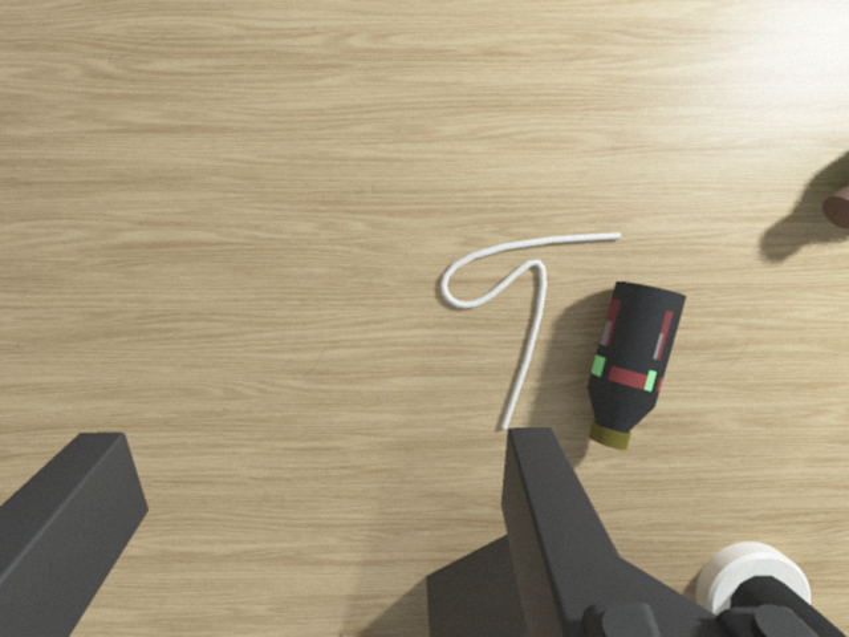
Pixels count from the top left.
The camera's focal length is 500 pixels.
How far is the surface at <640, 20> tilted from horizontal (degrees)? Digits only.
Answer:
0
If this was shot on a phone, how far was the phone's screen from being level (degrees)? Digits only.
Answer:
5
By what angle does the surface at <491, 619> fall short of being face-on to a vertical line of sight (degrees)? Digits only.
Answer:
90
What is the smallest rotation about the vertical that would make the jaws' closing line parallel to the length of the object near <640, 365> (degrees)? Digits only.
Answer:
76
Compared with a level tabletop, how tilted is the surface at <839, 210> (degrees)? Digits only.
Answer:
90
